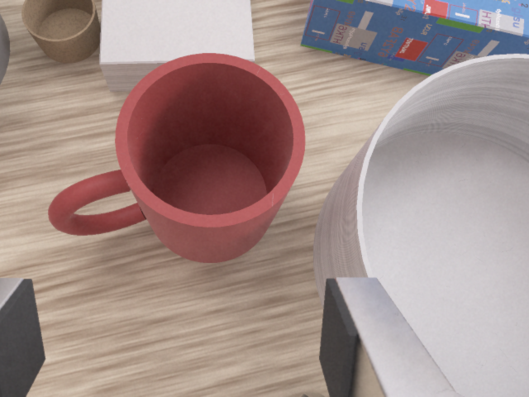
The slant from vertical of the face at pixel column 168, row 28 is 90 deg.
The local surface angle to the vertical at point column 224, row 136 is 1 deg.
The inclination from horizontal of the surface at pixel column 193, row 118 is 89 deg.
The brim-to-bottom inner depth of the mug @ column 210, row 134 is 7.9 centimetres.
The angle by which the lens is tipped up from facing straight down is 19 deg.
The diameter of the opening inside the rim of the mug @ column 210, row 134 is 6.5 centimetres.
